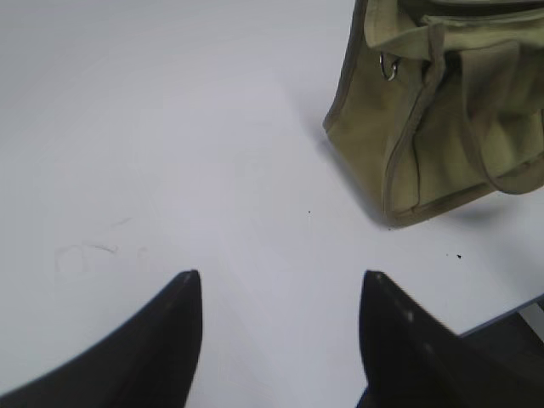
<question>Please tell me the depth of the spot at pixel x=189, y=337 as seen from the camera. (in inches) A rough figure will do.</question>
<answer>4 inches</answer>
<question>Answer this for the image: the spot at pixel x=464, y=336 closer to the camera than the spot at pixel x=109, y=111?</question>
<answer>yes</answer>
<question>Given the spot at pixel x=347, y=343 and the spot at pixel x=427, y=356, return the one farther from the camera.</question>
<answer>the spot at pixel x=347, y=343</answer>
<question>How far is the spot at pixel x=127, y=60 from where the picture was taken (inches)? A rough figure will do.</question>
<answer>25 inches</answer>
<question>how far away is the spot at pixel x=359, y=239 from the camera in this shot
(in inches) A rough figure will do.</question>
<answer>16 inches</answer>
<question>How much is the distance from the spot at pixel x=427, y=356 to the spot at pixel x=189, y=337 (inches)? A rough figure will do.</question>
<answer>2 inches</answer>
